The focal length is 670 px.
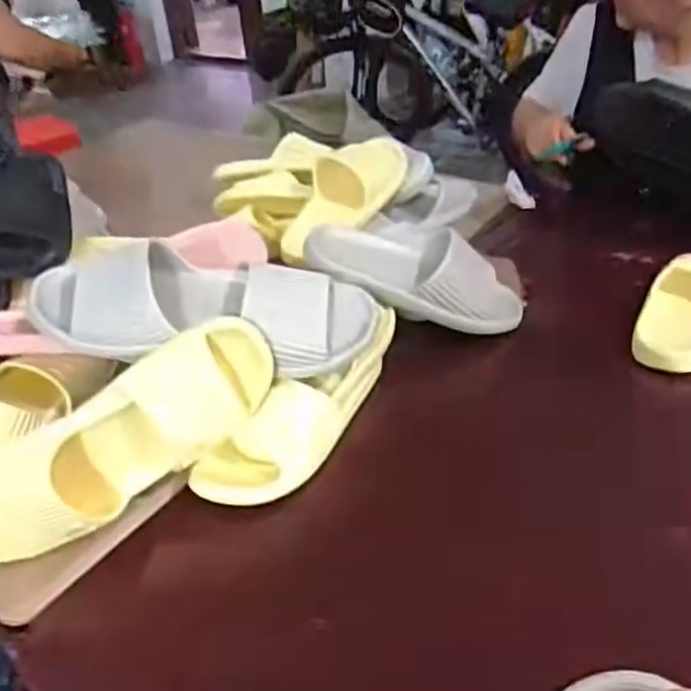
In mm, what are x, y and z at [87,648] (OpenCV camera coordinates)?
(-229, 270, 597)

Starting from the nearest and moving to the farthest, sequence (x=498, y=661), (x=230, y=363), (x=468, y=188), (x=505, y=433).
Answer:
(x=230, y=363)
(x=498, y=661)
(x=505, y=433)
(x=468, y=188)

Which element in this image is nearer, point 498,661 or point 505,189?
point 498,661

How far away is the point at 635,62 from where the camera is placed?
1.111 m

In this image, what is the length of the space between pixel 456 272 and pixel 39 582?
52.8 centimetres

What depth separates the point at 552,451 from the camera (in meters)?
0.767

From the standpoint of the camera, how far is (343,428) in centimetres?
69.3

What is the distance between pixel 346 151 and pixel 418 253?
0.293 meters

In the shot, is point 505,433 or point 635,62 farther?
point 635,62

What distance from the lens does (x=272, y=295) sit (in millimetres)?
630

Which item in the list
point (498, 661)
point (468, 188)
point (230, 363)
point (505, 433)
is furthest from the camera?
point (468, 188)

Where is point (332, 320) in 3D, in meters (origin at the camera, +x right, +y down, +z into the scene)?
(-0.014, -0.026, 0.684)

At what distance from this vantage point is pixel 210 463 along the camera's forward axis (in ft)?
2.083

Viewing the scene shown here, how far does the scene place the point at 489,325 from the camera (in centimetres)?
80.1

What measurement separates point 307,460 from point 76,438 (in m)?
0.209

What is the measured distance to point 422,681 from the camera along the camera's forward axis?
28.39 inches

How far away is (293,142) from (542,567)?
736 mm

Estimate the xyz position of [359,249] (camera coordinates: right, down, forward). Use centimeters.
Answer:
(1.7, -11.3, 79.8)

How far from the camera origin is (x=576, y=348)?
0.820 meters

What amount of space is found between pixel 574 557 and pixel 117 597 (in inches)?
18.35

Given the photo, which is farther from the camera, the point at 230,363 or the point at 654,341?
the point at 654,341

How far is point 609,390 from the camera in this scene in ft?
2.542

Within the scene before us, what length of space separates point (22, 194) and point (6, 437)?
374 millimetres
